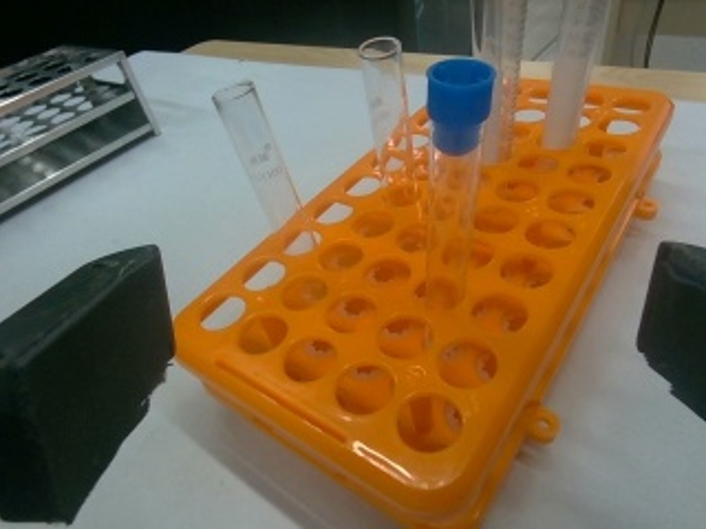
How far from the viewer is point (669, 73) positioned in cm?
39.5

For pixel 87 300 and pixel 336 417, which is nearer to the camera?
pixel 87 300

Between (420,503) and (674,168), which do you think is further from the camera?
(674,168)

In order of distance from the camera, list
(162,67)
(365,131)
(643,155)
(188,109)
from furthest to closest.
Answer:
(162,67) → (188,109) → (365,131) → (643,155)

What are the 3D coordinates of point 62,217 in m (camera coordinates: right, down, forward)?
(-0.214, -0.035, 0.360)

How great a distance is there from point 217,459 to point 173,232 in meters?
0.173

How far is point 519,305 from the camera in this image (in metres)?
0.154

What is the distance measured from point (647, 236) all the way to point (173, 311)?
0.818 feet

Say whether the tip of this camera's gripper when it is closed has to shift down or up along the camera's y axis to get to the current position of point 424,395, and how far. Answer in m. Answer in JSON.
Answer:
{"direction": "down", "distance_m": 0.031}

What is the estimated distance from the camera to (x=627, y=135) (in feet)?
0.711

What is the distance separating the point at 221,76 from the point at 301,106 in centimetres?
15.4

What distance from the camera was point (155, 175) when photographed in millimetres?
382

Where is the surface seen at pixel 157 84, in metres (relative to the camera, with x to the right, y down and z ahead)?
(-0.218, -0.202, 0.544)

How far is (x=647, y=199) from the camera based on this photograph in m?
0.241

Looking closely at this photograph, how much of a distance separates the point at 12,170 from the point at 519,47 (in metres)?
0.368

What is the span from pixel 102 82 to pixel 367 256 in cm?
36.0

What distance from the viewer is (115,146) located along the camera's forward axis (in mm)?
415

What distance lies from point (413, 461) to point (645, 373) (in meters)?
0.120

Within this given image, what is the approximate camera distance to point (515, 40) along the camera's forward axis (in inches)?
7.33

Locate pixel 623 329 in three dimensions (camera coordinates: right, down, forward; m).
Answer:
(0.117, 0.028, 0.203)

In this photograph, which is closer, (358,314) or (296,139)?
(358,314)

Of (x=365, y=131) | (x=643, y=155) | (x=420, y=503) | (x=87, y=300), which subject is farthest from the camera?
(x=365, y=131)

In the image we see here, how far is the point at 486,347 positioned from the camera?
0.144 m

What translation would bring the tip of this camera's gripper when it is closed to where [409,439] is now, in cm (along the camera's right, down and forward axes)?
(0.3, 4.2, 2.0)

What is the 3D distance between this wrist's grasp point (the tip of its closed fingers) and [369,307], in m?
0.059

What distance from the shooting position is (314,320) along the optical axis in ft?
0.552

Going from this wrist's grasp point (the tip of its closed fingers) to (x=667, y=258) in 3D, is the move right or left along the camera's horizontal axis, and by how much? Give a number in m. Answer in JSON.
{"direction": "right", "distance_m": 0.038}
